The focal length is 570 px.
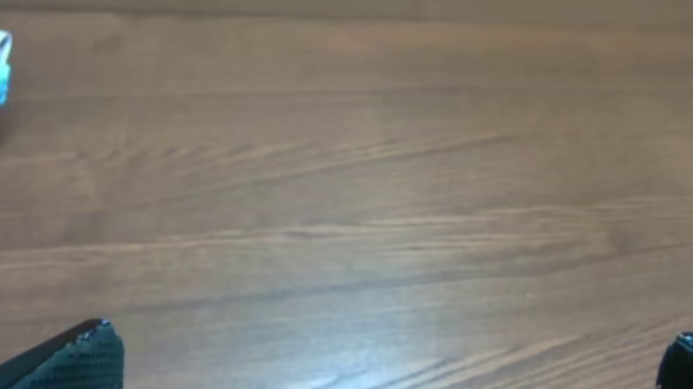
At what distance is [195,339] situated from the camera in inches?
21.21

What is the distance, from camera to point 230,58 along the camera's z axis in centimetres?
77.3

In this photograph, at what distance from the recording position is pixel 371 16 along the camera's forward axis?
86.9 cm

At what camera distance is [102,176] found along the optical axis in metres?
0.632

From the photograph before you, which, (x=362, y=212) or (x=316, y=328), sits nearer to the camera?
(x=316, y=328)

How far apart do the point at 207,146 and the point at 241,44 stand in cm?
19.2

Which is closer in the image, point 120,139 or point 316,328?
point 316,328

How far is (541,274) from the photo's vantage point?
2.067 feet

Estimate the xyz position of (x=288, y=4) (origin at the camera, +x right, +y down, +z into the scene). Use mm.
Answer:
(-85, -280, 828)

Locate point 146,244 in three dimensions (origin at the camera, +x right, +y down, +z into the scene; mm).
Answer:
(-197, 48, 589)

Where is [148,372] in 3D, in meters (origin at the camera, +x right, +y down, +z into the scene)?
(-0.169, 0.152, 0.517)

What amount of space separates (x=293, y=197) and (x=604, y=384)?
1.236 feet

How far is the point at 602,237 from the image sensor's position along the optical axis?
0.673m

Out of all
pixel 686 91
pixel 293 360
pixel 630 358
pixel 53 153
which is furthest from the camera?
pixel 686 91

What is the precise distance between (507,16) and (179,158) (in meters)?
0.580

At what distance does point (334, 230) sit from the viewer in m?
0.628

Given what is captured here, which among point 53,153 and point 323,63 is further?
point 323,63

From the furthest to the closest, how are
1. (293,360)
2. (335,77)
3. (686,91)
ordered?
(686,91) → (335,77) → (293,360)

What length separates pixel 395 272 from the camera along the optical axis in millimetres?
608

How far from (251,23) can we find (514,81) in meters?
0.397

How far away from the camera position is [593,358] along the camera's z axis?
0.576 metres

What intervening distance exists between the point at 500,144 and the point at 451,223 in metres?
0.157

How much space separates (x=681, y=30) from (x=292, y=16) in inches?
28.52
